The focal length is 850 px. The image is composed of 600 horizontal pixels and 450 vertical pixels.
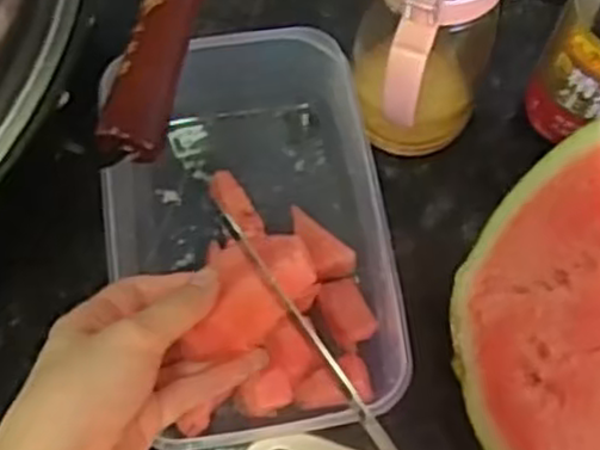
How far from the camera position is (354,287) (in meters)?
0.507

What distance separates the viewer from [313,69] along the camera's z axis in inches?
21.54

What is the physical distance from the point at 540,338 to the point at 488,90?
20.0cm

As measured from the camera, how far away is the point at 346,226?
0.533m

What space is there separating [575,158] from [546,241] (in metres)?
0.048

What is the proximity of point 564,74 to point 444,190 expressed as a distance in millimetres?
111

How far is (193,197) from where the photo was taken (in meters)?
0.540

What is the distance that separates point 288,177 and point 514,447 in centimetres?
21.8

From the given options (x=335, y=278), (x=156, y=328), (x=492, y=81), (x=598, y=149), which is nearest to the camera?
(x=156, y=328)

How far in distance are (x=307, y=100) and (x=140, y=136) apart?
0.226m

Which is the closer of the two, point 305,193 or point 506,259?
point 506,259

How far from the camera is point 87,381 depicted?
31.4cm

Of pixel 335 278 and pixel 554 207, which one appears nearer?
pixel 554 207

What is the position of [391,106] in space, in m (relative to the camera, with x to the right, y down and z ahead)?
(0.047, -0.060, 0.430)

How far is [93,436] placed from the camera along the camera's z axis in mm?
309

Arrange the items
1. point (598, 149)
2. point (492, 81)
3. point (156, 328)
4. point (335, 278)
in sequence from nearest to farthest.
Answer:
point (156, 328)
point (598, 149)
point (335, 278)
point (492, 81)

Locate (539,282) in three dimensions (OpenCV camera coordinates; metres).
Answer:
(0.128, 0.031, 0.450)

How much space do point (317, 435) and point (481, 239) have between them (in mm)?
145

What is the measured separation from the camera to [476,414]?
0.453 meters

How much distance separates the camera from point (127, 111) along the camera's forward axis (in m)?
0.345

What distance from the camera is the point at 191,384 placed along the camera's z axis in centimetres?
38.5

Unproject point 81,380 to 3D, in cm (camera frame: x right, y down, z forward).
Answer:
(-7.9, 5.6, 31.4)
